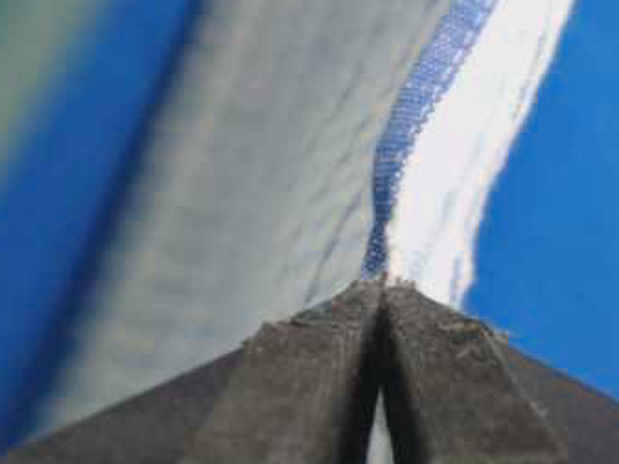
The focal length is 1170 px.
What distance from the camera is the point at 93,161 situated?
40.3cm

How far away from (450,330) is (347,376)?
1.7cm

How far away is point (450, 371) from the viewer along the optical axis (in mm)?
118

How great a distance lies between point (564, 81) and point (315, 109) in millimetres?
84

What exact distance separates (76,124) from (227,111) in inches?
2.08

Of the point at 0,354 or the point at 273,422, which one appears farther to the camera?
the point at 0,354

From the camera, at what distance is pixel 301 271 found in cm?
36.6

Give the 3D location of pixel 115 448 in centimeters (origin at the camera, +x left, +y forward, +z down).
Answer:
(1.6, 9.9, 1.8)

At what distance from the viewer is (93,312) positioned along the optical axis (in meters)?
0.375

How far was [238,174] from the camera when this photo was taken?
39.1 centimetres

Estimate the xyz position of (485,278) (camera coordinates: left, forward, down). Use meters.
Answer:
(-0.054, 0.357, 0.014)

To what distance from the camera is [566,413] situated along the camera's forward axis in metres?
0.105

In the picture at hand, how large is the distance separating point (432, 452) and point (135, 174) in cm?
30.8

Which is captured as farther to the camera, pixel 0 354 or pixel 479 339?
pixel 0 354

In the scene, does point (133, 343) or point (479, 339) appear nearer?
point (479, 339)

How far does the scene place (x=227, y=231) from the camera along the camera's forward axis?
1.249ft

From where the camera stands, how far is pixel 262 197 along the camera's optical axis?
1.261ft

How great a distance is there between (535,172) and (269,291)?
9.3 centimetres

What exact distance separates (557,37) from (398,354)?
28.9 centimetres

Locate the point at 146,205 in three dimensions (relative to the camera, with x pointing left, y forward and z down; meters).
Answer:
(0.054, 0.392, -0.009)

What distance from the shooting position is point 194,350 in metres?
0.361
